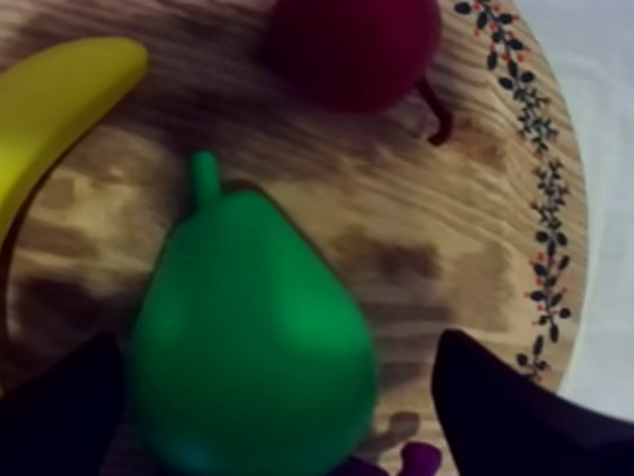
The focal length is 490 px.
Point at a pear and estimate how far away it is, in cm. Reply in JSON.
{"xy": [243, 304], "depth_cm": 10.6}
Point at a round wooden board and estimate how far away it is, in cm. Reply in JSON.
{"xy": [416, 241], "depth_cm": 16.7}
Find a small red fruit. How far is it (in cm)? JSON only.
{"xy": [352, 52], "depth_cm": 11.7}
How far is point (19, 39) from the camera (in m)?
0.12
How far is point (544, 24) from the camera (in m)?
0.18
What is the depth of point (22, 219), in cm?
12.7
